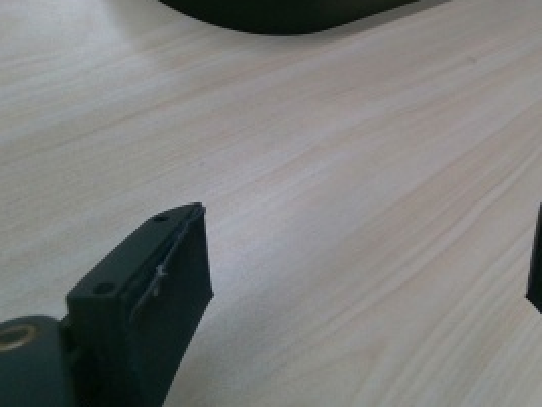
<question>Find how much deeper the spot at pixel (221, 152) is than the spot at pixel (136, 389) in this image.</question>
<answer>4.1 in</answer>
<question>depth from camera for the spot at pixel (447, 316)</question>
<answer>6.3 in</answer>
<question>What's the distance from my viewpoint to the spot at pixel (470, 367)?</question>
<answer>6.0 in</answer>
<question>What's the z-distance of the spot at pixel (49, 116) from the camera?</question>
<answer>6.6 in</answer>
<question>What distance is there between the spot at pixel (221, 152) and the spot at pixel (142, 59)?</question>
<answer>2.1 in</answer>
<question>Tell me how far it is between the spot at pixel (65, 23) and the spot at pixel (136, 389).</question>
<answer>6.6 in</answer>
